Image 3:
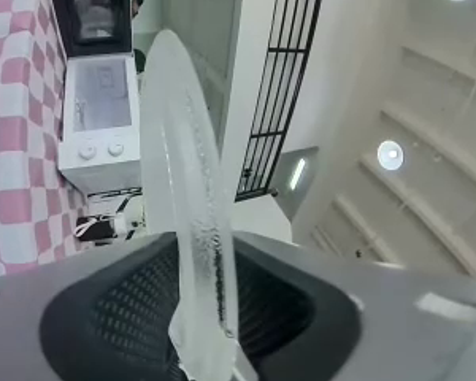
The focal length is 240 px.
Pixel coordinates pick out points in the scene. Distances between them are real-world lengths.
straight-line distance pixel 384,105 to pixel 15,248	5.49 m
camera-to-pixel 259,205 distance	4.81 m
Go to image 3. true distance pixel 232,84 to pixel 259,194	2.71 m
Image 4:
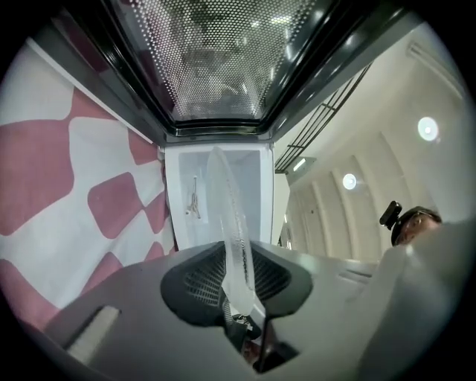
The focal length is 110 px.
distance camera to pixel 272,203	0.26 m
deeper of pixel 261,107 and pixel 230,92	pixel 261,107
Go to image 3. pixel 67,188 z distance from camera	0.63 m
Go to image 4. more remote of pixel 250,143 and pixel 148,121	pixel 250,143
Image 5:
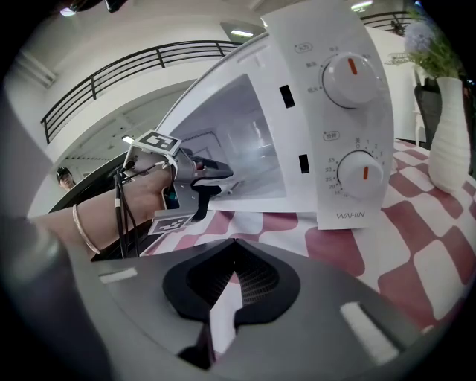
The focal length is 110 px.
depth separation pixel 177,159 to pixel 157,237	0.13 m
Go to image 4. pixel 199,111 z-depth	0.15 m
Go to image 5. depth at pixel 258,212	0.23 m
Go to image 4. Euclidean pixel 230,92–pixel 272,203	0.23 m
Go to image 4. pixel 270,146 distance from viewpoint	0.23 m
